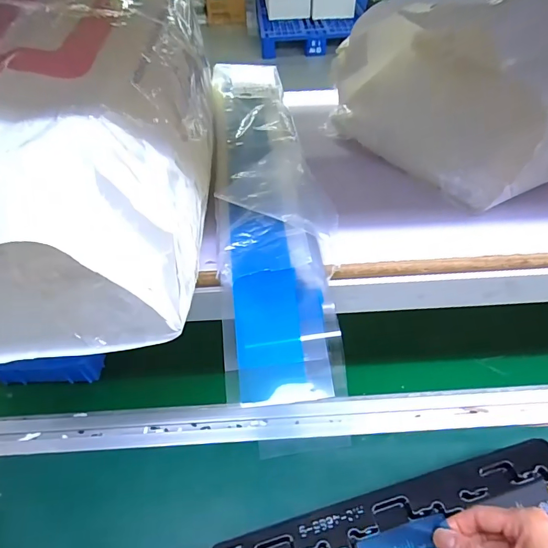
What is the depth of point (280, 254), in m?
0.35
